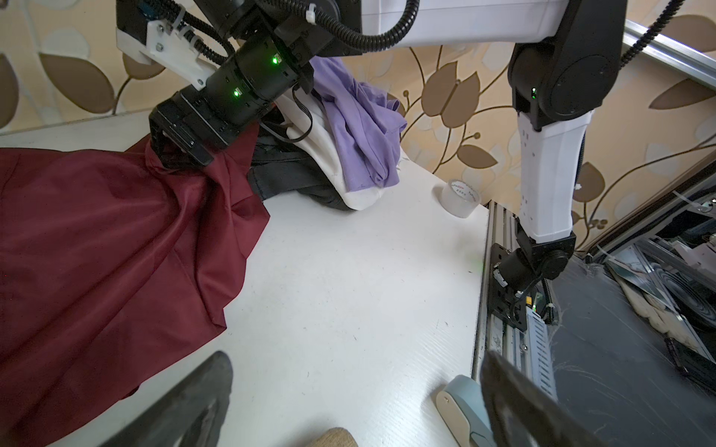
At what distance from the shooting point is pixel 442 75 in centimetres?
66.3

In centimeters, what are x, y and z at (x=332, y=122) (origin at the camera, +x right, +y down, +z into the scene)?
(-3.9, -14.7, 39.4)

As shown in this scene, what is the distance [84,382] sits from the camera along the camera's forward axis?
211mm

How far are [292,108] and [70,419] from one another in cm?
39.0

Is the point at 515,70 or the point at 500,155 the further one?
the point at 500,155

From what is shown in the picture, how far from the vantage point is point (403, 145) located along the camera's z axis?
79.3 centimetres

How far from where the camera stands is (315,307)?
0.332 meters

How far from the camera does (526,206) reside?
1.231 feet

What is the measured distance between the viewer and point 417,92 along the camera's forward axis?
70.9 centimetres

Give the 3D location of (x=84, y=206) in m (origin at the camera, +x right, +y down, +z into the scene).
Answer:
(-0.289, -0.015, 0.264)

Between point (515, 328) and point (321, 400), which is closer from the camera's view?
point (321, 400)

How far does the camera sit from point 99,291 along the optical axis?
0.774 ft

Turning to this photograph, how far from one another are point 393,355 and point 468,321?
0.156 meters

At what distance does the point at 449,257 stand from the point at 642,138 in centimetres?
50.5

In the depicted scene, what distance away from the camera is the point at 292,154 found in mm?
451

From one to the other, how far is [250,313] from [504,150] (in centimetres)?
70.4
